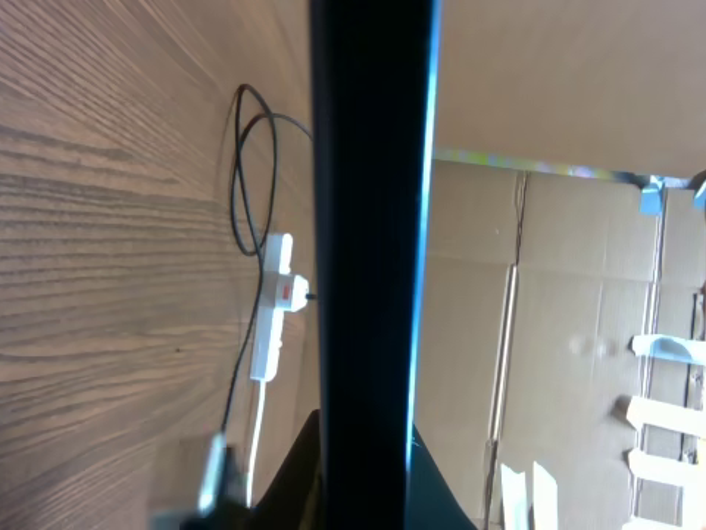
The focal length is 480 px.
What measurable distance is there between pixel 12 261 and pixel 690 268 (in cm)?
116.8

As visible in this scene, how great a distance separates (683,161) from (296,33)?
0.760m

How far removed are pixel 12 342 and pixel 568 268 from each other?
100.7 centimetres

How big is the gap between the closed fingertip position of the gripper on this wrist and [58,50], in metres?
0.252

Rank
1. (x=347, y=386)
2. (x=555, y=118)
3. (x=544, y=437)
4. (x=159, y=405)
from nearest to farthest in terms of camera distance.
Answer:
1. (x=347, y=386)
2. (x=159, y=405)
3. (x=555, y=118)
4. (x=544, y=437)

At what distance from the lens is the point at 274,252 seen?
65.9cm

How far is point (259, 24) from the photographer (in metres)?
0.527

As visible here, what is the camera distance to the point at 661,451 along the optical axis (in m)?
0.980

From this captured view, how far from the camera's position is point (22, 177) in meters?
0.230

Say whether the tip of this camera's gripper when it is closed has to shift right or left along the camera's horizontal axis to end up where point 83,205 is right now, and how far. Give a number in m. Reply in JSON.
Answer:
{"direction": "left", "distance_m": 0.156}

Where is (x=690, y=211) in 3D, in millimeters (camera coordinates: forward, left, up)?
(999, -728, 116)

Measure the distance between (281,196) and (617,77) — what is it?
0.499 meters

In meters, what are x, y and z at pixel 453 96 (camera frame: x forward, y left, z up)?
(0.773, -0.164, 0.274)

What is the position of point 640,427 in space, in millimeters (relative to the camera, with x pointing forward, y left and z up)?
(986, -611, -345)

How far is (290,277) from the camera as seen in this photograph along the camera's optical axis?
0.646 metres

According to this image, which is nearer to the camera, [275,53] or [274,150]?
[275,53]

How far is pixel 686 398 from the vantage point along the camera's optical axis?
0.980m

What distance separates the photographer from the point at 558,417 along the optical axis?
1.005m

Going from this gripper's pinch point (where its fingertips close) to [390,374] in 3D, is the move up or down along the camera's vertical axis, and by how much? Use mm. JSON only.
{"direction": "up", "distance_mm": 21}

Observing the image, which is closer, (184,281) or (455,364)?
(184,281)

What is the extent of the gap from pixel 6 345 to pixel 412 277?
9.90 inches

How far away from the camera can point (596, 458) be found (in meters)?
0.992

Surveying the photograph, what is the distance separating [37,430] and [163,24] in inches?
10.62

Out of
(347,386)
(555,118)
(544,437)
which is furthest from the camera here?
(544,437)

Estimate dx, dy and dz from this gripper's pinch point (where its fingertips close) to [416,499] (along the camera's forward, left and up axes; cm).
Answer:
(-3.4, -0.6, 0.3)

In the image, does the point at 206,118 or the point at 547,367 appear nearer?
the point at 206,118

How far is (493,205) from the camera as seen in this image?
1042 millimetres
